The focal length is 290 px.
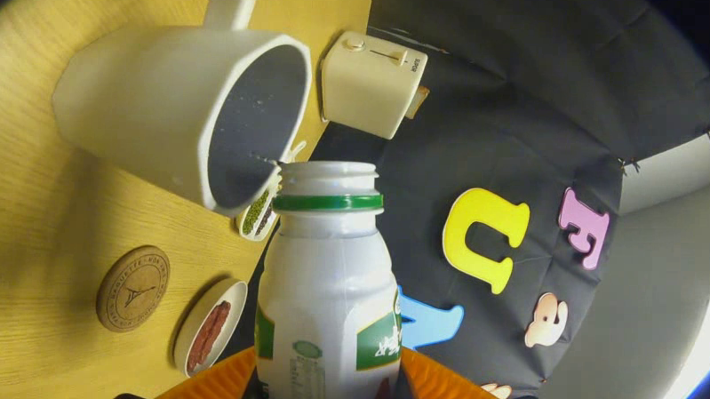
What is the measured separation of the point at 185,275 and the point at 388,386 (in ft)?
1.057

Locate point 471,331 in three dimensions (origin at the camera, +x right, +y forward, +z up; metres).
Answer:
(0.397, 0.814, -0.485)

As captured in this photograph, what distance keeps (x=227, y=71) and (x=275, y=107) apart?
0.240 feet

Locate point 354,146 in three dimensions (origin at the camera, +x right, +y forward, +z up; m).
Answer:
(-0.001, 0.904, 0.193)

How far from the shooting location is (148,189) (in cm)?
19.7

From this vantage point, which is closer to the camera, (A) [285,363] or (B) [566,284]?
(A) [285,363]

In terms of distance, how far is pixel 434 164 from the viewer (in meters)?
0.935

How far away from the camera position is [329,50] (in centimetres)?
49.9

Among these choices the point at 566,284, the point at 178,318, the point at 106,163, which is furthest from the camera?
the point at 566,284

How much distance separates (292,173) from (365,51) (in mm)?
488

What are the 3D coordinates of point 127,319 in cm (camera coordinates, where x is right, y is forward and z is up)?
(-21.2, 18.7, -12.2)

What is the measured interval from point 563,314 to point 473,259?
1.879ft

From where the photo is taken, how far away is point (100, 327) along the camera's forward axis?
15.3 cm

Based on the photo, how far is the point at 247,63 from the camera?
0.243 feet

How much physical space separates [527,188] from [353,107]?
2.596 ft

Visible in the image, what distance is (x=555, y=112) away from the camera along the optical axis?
44.30 inches

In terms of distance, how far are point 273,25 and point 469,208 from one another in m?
0.843

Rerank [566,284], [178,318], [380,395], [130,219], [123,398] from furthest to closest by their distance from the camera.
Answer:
[566,284]
[178,318]
[130,219]
[380,395]
[123,398]

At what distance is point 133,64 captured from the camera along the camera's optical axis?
2.87 inches

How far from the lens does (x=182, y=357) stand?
29.3cm

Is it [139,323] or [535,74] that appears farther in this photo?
[535,74]

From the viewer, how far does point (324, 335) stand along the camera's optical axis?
0.271 ft

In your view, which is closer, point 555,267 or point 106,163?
point 106,163
